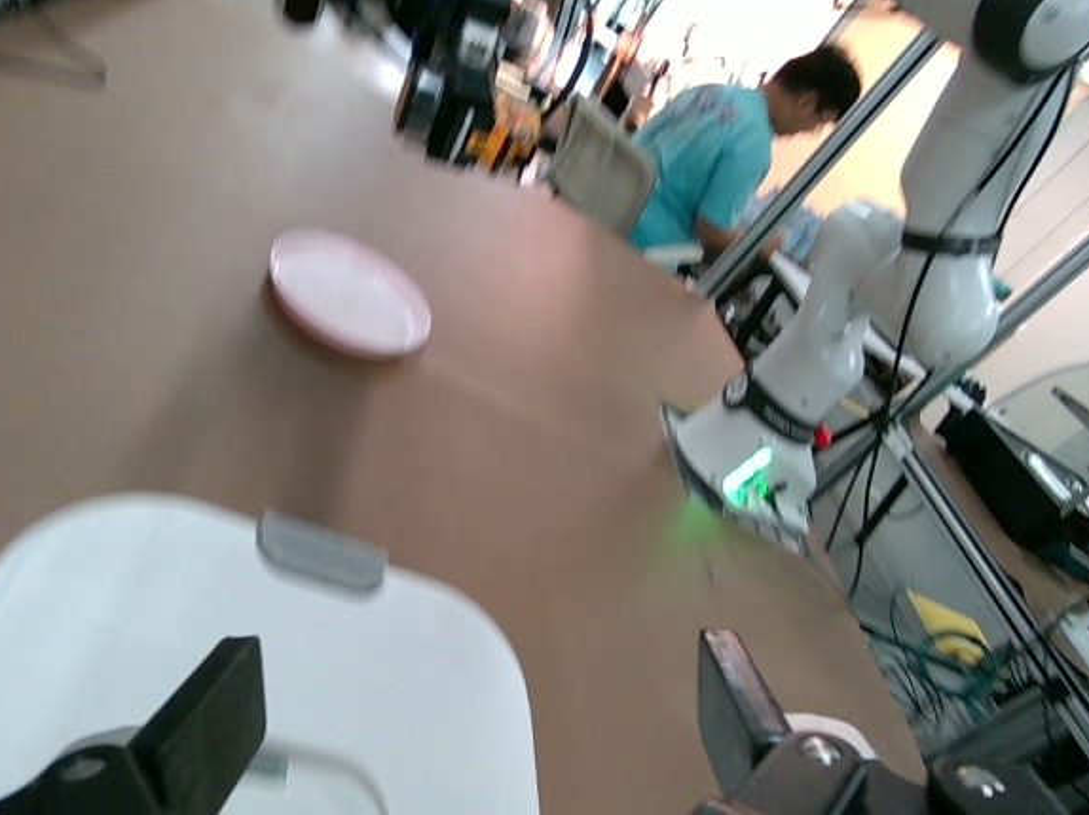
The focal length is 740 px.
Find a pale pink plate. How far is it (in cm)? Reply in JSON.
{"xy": [338, 285], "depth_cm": 82.8}
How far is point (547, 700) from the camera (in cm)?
57.4
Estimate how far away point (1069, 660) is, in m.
1.327
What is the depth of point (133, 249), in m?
0.685
